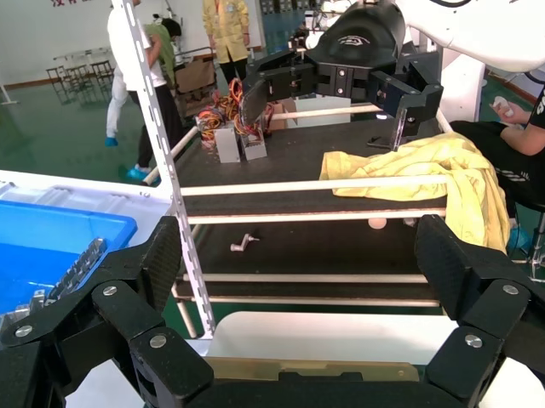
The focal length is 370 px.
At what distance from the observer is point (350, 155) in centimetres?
131.9

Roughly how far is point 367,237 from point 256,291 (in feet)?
1.762

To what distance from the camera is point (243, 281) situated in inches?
57.61

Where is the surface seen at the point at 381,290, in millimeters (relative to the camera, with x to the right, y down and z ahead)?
(401, 319, 1356)

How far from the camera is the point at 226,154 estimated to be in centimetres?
152.4

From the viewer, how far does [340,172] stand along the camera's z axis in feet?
4.142

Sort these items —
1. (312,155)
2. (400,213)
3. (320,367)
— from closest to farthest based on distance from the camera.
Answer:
1. (320,367)
2. (400,213)
3. (312,155)

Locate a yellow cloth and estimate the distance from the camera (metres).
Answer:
(425, 165), 1.080 metres

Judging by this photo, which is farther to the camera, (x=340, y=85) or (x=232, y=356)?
(x=232, y=356)

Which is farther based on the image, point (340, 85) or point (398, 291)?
point (398, 291)

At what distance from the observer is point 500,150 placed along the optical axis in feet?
4.923

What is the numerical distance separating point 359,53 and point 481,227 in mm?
928

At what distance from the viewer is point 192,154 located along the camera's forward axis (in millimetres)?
1613

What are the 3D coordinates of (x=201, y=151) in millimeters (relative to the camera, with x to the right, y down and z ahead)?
(-312, -230, 1637)

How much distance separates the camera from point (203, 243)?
1.713 m

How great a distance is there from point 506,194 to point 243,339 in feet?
4.379

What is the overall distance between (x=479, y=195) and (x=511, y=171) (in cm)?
59.0

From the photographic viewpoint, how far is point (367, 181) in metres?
1.107
